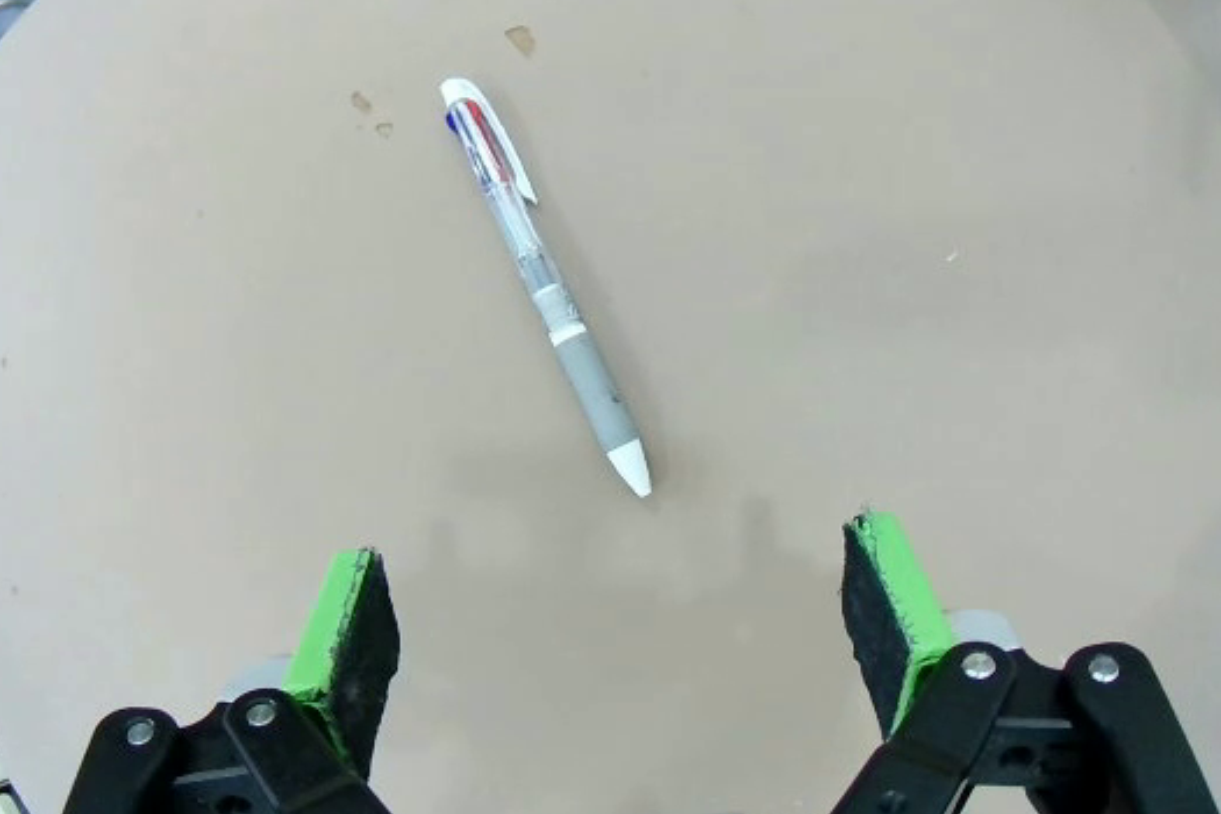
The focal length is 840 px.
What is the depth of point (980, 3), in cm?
24.1
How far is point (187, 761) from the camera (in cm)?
8.9
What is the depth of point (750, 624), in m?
0.235
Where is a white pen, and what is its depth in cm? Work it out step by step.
Location: (545, 284)
Opposite edges: (455, 80), (648, 493)
Apparent span = √((648 − 455)² + (493 − 80)²) = 456 px
Real span ≈ 14.2 cm
Distance from the camera = focal length × real span / apparent span = 840 × 14.2 / 456 = 26.2 cm
